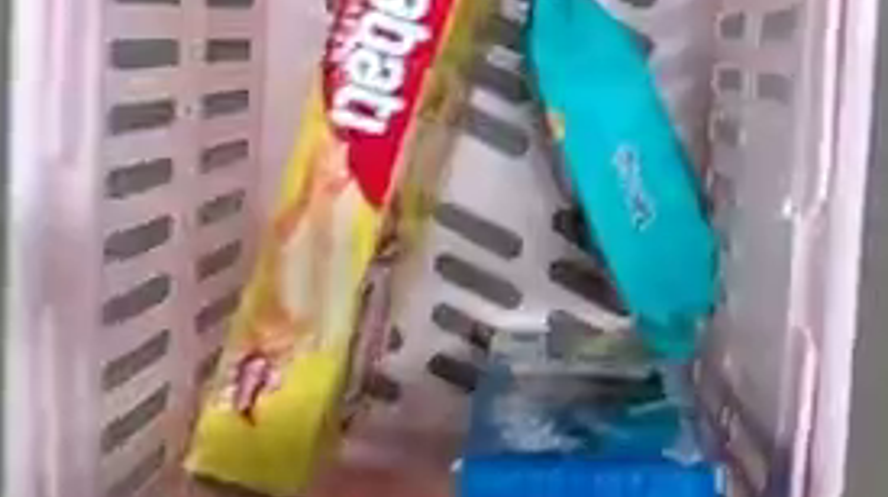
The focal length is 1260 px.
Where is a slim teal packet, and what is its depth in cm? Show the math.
Pixel: (624, 162)
Endpoints: (569, 185), (676, 140)
Size in pixels = √((676 - 569)² + (185 - 140)²) = 116 px
True size ≈ 3.7 cm
Distance from the camera = focal length × true size / size in pixels = 1260 × 3.7 / 116 = 40.2 cm
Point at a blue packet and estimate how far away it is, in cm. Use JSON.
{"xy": [589, 488], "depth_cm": 27.4}
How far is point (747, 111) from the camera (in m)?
0.37
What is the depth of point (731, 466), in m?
0.36
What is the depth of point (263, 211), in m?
0.44
